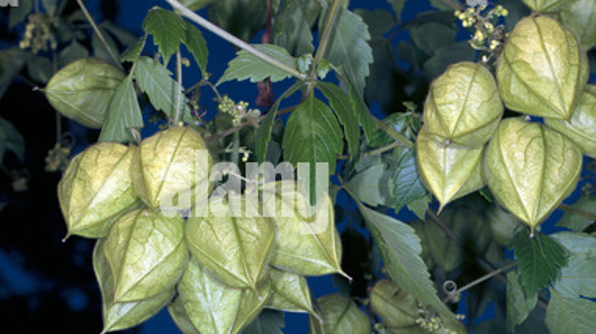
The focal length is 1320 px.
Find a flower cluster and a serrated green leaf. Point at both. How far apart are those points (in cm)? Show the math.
Flower cluster: at (484, 27), depth ≈ 50.7 cm
Serrated green leaf: at (405, 259), depth ≈ 51.8 cm
Offset in the image plane ≈ 9.4 cm
Depth offset = 51.8 − 50.7 = 1.1 cm
Straight-line distance = √(offset in the image plane² + depth offset²) = √(9.4² + 1.1²) = 9.5 cm
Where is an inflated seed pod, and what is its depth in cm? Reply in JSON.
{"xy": [531, 169], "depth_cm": 47.2}
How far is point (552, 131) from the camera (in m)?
0.485
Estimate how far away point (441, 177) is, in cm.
48.6
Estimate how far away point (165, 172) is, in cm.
45.4
